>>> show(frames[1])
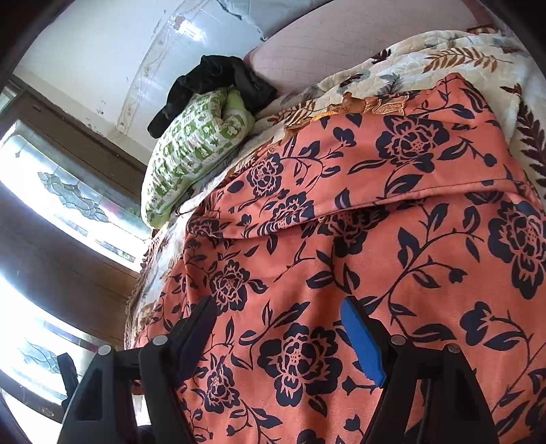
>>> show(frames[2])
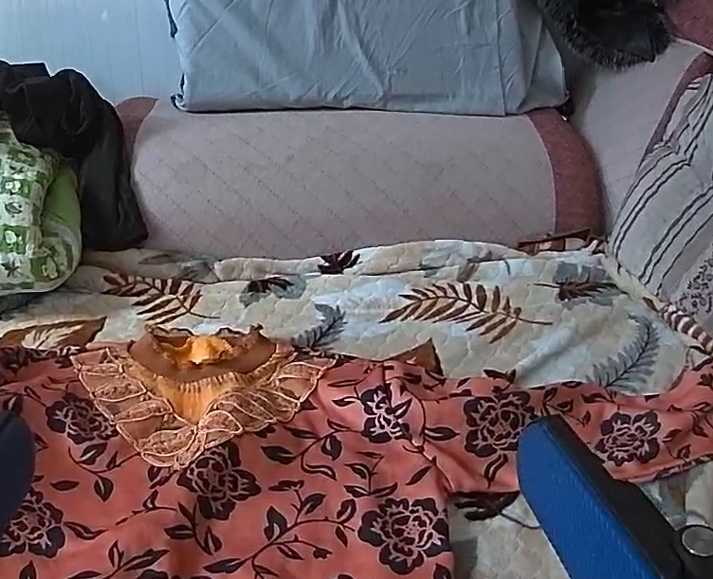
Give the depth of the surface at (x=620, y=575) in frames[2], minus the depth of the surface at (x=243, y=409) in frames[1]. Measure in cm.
-6.7 cm
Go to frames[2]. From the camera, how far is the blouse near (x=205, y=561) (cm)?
40.1 cm
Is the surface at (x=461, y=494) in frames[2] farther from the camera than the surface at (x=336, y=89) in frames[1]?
yes
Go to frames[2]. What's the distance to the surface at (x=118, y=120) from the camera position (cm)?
79.2 cm
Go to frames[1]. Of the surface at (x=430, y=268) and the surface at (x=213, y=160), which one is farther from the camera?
the surface at (x=213, y=160)
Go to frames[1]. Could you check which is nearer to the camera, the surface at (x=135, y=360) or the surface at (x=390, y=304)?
the surface at (x=135, y=360)
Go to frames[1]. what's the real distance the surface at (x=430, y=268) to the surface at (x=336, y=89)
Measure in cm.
40.2 cm
